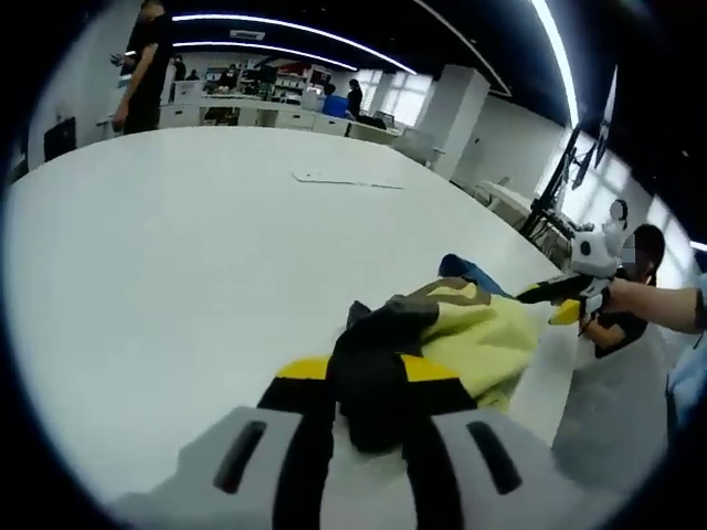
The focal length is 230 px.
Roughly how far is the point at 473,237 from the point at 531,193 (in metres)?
4.493

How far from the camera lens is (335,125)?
2.156 metres

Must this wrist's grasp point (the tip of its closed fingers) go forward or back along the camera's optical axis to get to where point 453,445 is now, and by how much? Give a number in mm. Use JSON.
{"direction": "back", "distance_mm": 78}

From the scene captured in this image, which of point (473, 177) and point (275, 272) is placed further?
point (473, 177)

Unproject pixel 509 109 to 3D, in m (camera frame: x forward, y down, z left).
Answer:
(3.363, -3.147, -3.046)

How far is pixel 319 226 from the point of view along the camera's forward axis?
31.8 centimetres

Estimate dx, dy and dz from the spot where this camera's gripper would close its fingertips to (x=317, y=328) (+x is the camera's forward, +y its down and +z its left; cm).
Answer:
(6.8, 0.7, 3.7)

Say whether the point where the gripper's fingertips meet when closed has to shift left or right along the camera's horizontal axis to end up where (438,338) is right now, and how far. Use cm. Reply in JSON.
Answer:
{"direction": "right", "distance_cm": 6.0}

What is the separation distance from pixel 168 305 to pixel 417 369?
20.4 centimetres

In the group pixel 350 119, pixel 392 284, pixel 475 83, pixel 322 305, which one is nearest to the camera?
pixel 322 305

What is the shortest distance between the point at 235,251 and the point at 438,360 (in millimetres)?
225

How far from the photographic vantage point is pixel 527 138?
10.820 feet

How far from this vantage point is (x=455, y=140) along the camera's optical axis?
144.42 inches

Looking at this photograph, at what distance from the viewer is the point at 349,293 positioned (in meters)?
0.238

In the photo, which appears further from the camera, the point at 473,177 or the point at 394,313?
the point at 473,177

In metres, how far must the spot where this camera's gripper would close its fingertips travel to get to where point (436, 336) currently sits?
0.074

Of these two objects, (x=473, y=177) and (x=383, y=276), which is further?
(x=473, y=177)

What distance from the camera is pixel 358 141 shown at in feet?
3.256

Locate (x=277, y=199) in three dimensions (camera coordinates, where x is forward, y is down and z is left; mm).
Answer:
(341, -97, 135)

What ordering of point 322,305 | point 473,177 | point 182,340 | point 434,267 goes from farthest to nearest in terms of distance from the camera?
point 473,177, point 434,267, point 322,305, point 182,340

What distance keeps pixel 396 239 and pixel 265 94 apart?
5.903 meters

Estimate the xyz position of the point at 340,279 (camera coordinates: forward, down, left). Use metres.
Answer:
(0.249, 0.020, 0.024)

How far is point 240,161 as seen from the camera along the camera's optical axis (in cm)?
42.4

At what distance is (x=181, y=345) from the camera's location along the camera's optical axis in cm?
13.2

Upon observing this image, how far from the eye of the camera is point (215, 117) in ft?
10.125

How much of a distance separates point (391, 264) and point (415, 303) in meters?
0.140

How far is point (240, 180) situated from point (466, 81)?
176.08 inches
